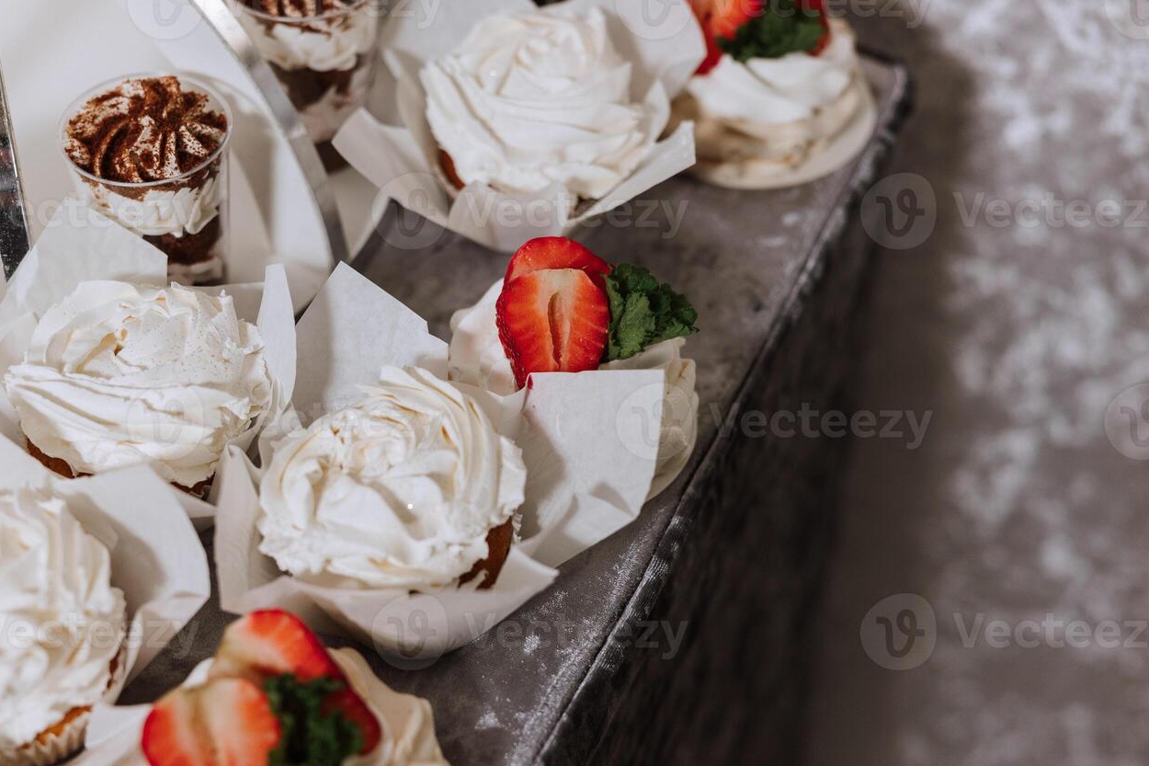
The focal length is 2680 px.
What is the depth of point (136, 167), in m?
0.74
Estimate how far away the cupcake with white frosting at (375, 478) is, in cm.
66.9
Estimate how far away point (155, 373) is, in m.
0.69
